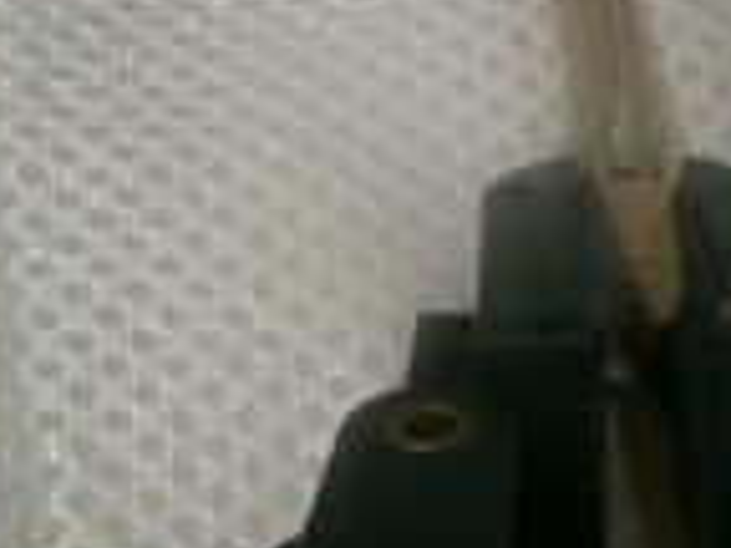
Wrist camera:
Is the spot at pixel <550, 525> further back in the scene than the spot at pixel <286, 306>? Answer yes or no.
No.
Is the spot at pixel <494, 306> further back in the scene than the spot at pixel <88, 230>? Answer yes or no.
No.
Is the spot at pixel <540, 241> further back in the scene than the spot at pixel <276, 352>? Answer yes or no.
No.
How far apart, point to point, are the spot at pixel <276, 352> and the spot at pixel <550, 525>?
I'd say 48 mm.
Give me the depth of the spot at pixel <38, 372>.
It's about 124 mm away.
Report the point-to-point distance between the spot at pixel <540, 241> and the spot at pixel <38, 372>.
It's about 62 mm.
